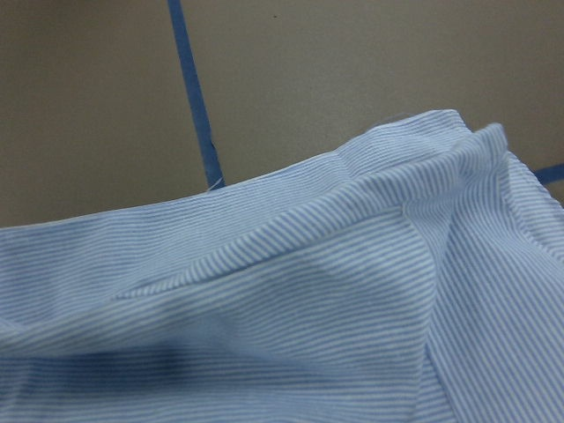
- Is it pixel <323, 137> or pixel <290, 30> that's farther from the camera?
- Pixel <290, 30>.
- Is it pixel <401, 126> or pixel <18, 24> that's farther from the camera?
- Pixel <18, 24>.
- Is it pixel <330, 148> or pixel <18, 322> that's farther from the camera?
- Pixel <330, 148>.
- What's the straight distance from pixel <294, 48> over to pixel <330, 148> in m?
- 0.094 metres.
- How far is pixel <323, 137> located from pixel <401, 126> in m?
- 0.049 metres.
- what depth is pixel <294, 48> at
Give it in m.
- 0.301 metres.
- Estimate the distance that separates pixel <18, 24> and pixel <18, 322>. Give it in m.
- 0.259 metres.
